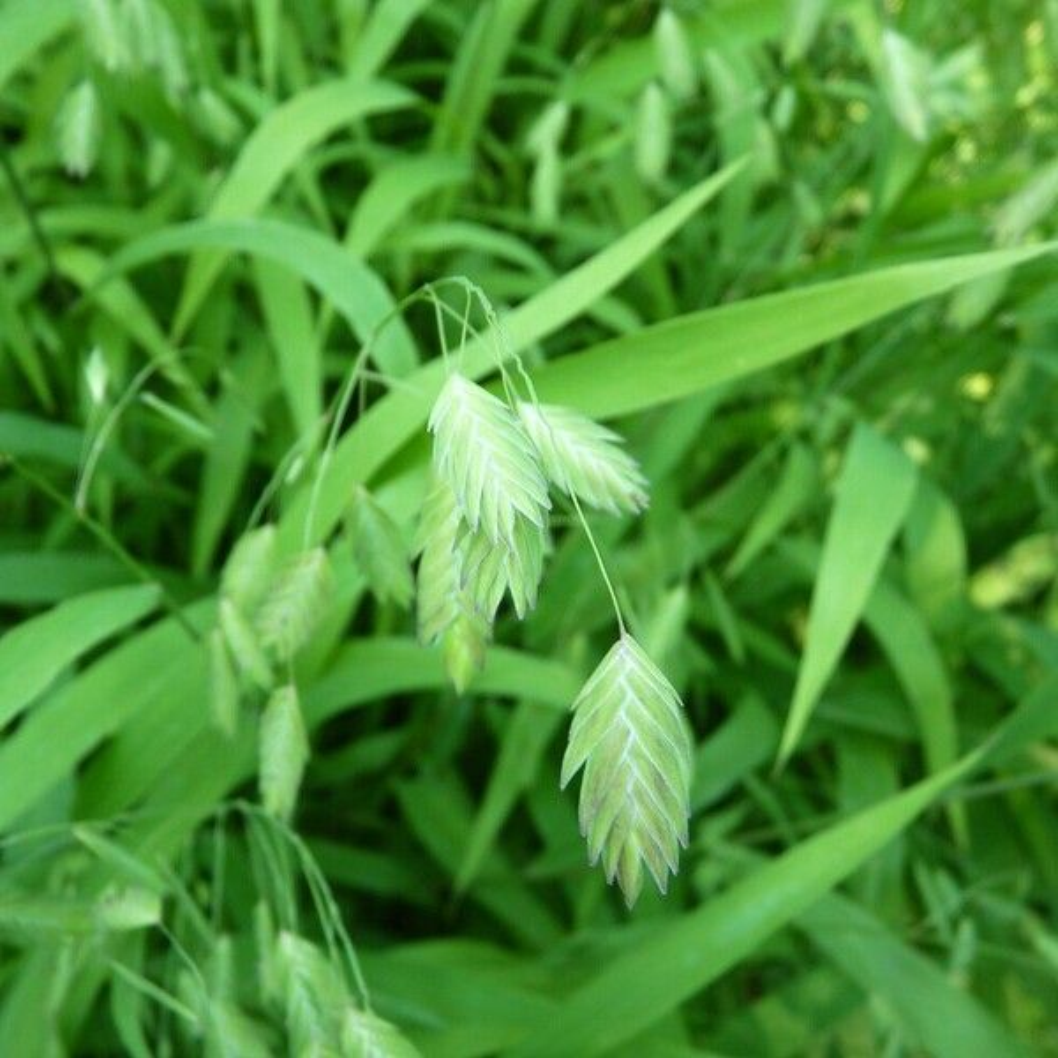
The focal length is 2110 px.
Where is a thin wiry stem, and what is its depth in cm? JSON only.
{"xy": [600, 563], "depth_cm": 20.4}
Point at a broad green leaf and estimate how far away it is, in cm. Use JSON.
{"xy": [480, 357], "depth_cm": 30.2}
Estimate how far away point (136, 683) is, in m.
0.31
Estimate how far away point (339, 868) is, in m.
0.40
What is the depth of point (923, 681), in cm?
39.2
